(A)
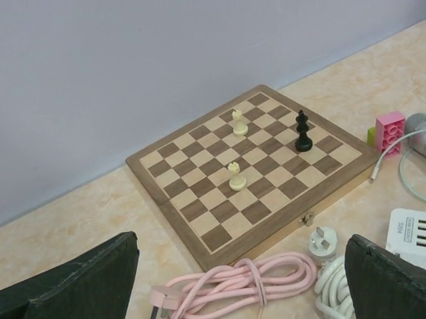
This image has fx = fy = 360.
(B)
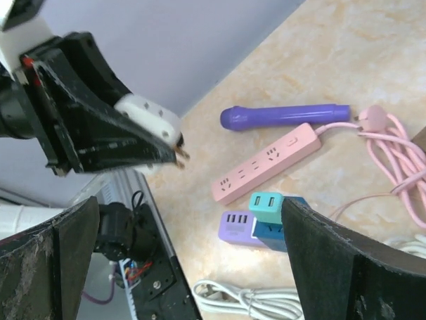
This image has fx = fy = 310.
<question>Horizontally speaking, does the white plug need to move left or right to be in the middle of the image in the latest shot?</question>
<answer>Right</answer>
